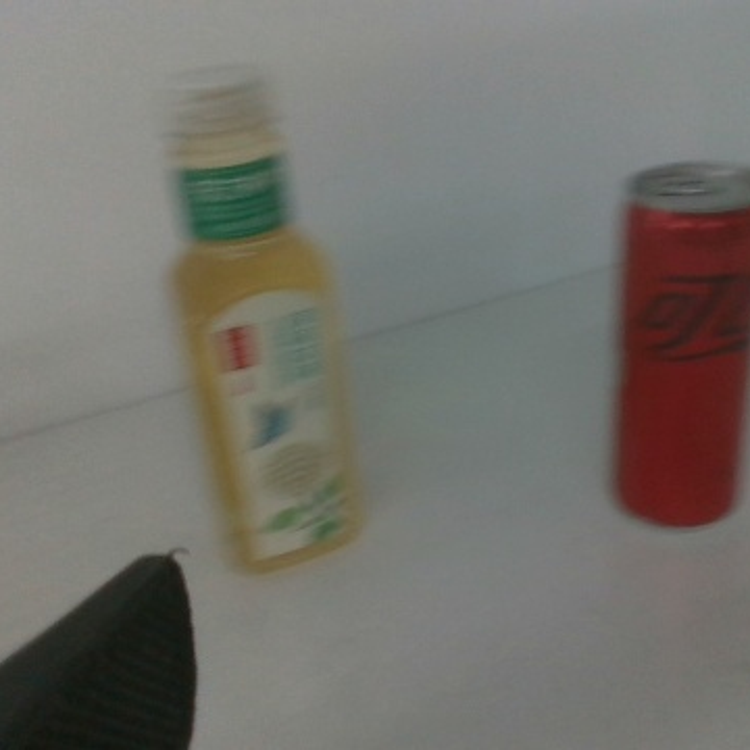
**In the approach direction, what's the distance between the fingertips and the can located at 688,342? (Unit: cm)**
24 cm or so.

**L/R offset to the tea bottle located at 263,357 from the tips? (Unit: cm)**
Approximately 8 cm to the left.

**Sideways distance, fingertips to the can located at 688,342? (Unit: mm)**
Roughly 89 mm to the right.

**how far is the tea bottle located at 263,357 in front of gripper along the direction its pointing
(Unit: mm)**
247 mm from the fingertips.

